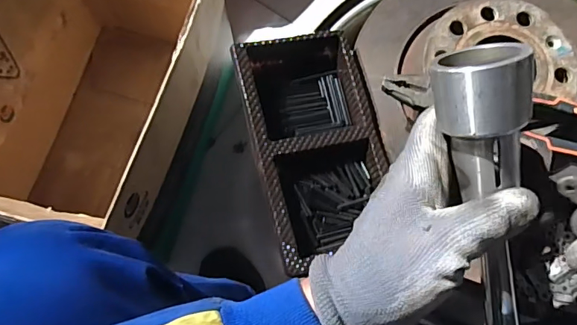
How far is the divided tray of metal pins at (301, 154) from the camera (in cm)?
45.8
